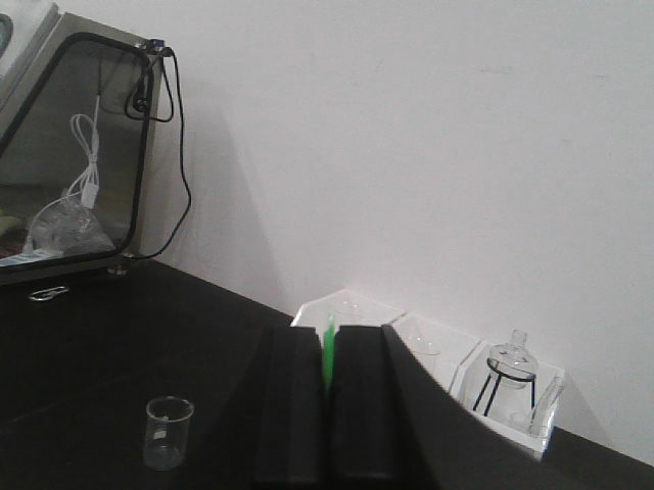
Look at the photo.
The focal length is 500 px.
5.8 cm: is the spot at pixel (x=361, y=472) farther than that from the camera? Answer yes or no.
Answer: yes
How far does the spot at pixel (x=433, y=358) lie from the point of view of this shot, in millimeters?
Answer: I'd estimate 925 mm.
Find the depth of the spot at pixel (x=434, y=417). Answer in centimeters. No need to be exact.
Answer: 8 cm from the camera.
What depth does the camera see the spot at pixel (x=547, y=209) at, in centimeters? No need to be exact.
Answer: Its depth is about 95 cm.
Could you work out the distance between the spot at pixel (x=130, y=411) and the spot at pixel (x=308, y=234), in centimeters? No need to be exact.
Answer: The distance is about 58 cm.
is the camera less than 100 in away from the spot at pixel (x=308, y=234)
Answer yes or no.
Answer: yes
